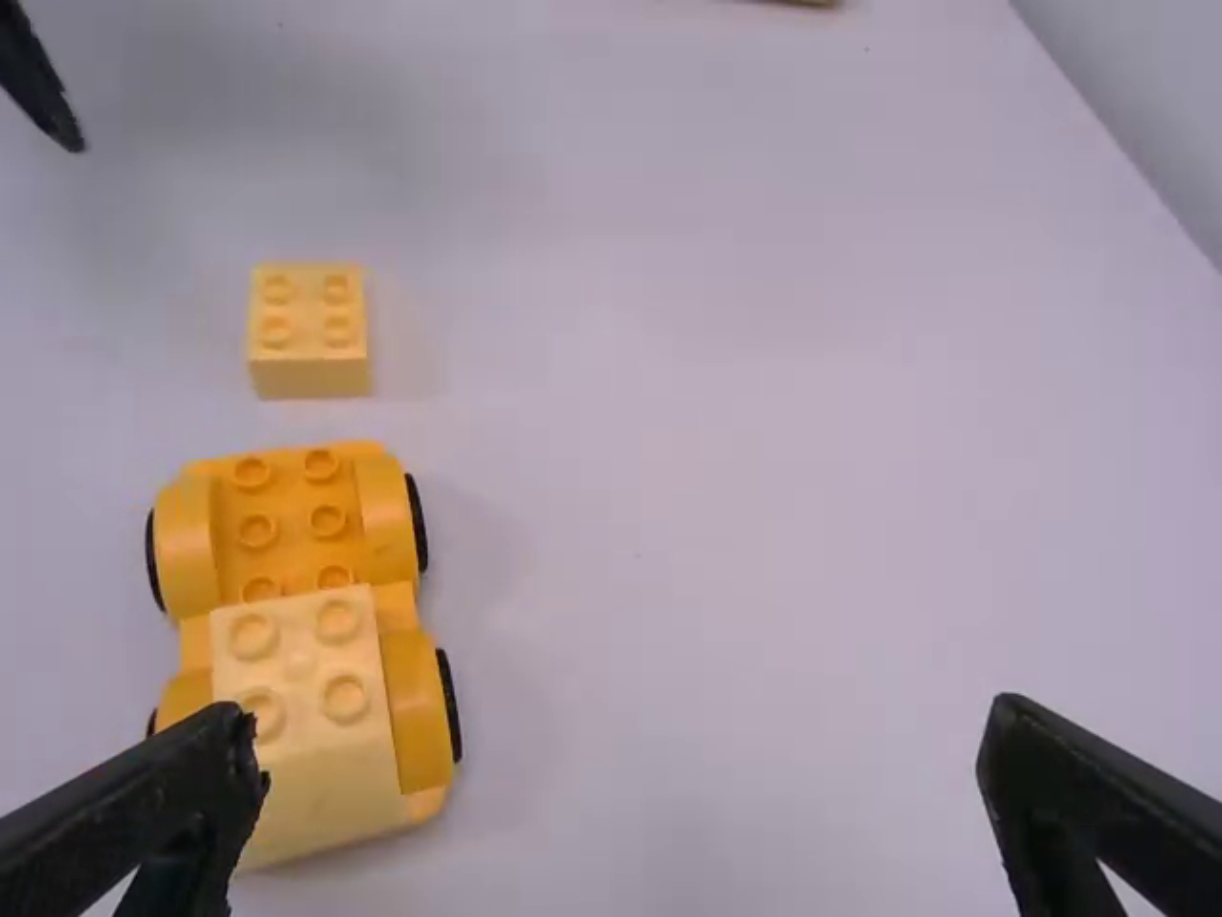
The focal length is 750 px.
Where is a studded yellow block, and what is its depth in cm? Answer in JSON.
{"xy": [308, 335], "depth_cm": 21.3}
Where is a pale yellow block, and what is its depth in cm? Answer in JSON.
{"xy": [298, 660], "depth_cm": 15.0}
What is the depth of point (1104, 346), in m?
0.328
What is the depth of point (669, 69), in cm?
35.7
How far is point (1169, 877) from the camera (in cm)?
6.3
